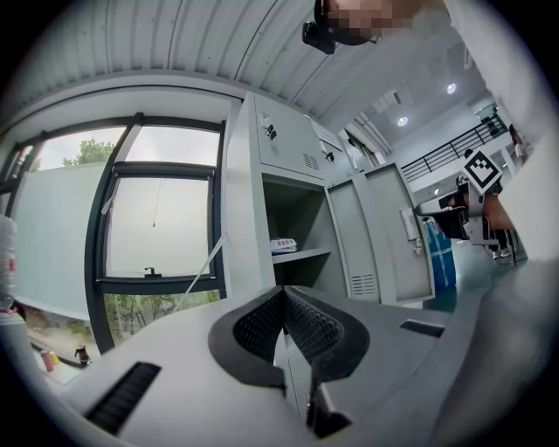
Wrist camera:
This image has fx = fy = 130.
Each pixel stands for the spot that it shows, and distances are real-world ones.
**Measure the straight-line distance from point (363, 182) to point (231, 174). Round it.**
21 in.

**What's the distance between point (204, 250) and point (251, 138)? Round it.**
30 in.

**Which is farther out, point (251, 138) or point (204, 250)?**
Point (204, 250).

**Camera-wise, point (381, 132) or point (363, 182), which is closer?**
Point (363, 182).

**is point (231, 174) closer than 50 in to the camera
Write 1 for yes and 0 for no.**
1

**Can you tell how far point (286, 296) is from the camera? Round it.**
4 in.

